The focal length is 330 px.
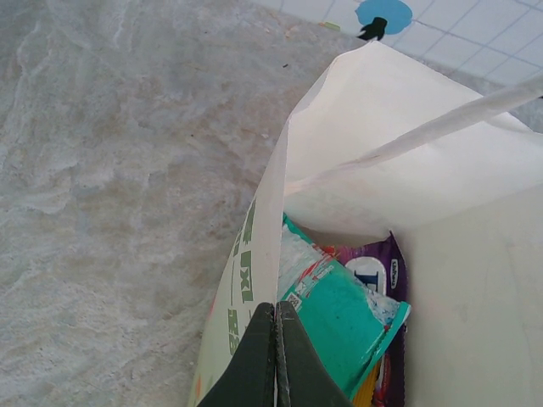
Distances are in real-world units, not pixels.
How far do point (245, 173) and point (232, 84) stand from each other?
4.76 inches

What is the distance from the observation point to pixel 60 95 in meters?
0.347

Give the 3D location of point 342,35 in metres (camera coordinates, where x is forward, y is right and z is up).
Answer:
(0.504, 0.110, 0.259)

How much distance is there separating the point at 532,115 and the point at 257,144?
0.530m

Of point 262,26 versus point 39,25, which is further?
point 262,26

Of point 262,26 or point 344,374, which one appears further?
point 262,26

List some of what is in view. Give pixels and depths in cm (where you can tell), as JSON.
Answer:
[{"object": "teal packet", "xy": [339, 318], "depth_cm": 23.8}, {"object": "purple packet", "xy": [380, 270]}, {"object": "paper bag", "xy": [263, 220]}]

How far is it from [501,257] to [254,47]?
390 mm

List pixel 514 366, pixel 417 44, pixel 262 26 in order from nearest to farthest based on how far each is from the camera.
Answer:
pixel 514 366
pixel 262 26
pixel 417 44

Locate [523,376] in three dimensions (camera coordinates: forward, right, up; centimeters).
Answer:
(15.2, 11.7, -7.9)

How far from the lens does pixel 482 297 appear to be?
0.178 meters

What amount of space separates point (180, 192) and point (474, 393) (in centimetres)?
29.4

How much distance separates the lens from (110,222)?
32.4 centimetres

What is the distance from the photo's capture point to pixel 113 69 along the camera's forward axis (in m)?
0.374

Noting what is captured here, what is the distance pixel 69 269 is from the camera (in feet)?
0.987

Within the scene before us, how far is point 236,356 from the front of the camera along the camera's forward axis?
65 mm

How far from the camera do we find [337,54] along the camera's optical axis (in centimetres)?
48.9

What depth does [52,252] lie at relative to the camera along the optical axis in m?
0.301
